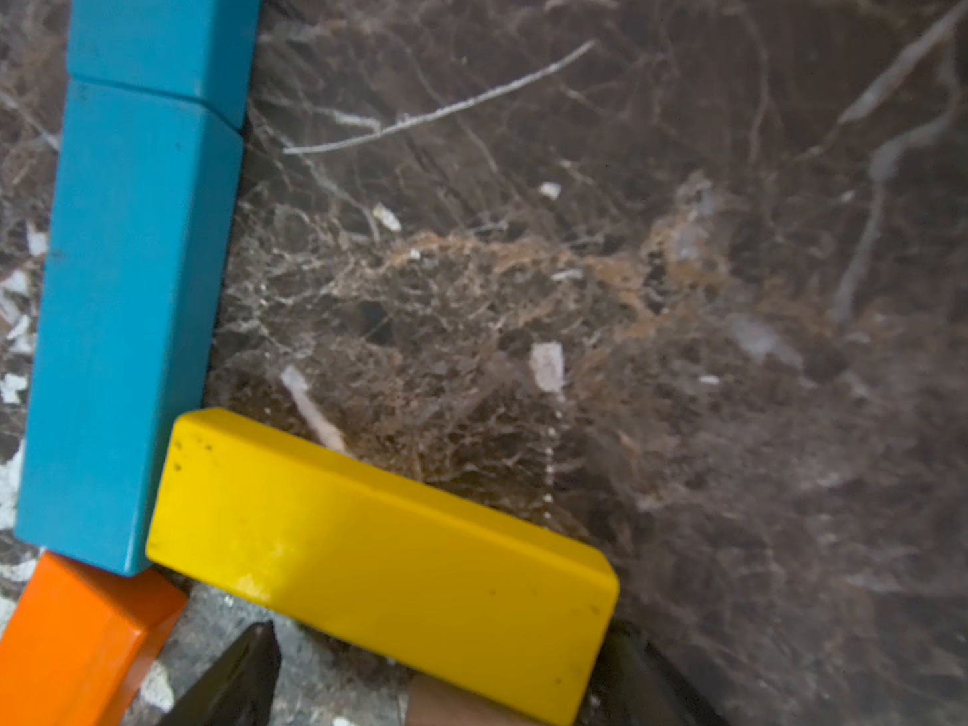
Find the offset of the blue block at (x=151, y=154) from the fingertip point, expressed in the gripper frame. Roughly is fine.
=> Should be 5 cm left, 9 cm up and 3 cm forward.
Find the offset of the yellow block at (x=438, y=582) from the fingertip point, expressed in the gripper frame. Roughly is fine.
=> Should be 0 cm left, 2 cm up and 0 cm back.
Find the offset of the orange block at (x=89, y=627) from the fingertip point, expressed in the gripper frame. Roughly is fine.
=> Should be 8 cm left, 0 cm up and 0 cm forward.
